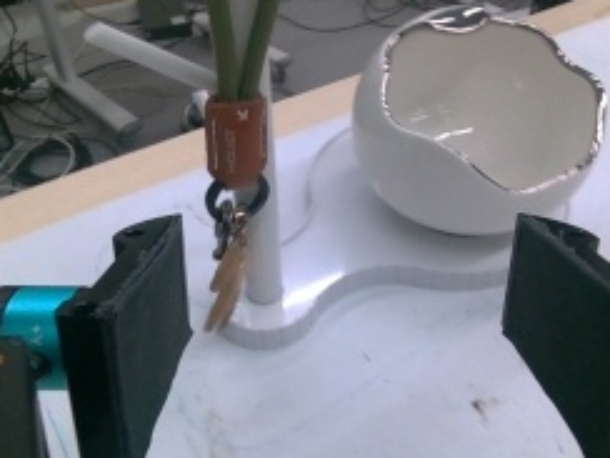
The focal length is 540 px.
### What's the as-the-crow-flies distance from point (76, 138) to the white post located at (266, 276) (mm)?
Approx. 1443 mm.

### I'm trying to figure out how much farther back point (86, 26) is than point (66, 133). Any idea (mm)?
Approx. 532 mm.

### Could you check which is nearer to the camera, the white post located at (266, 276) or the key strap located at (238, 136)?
The key strap.

